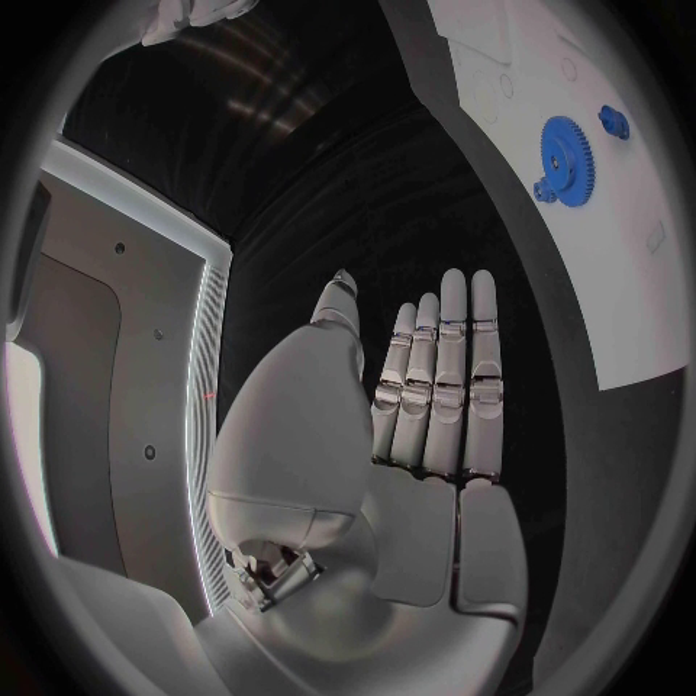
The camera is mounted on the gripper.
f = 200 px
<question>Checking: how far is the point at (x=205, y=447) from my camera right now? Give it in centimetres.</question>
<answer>Approximately 101.5 centimetres.</answer>
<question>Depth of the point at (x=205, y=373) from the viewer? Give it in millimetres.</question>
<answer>Somewhere near 1113 millimetres.</answer>
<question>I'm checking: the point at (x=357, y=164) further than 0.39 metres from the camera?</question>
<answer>yes</answer>
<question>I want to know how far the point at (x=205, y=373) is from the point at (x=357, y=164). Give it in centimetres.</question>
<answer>About 135.8 centimetres, straight-line.</answer>
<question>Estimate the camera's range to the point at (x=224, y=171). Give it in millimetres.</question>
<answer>Depth: 879 millimetres.</answer>
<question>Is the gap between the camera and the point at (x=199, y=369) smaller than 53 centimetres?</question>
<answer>no</answer>
